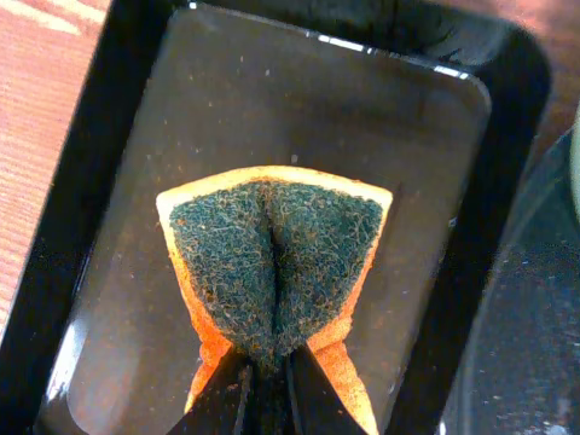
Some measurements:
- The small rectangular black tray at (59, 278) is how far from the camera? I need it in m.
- Around 0.186 m
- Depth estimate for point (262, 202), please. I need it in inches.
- Around 3.5 in
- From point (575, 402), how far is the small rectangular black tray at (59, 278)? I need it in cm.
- Around 25.2 cm
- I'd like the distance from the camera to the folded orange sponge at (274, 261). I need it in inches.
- Around 3.4 in
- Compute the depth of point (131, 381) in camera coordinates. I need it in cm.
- Around 20.0 cm
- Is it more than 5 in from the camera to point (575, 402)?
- Yep
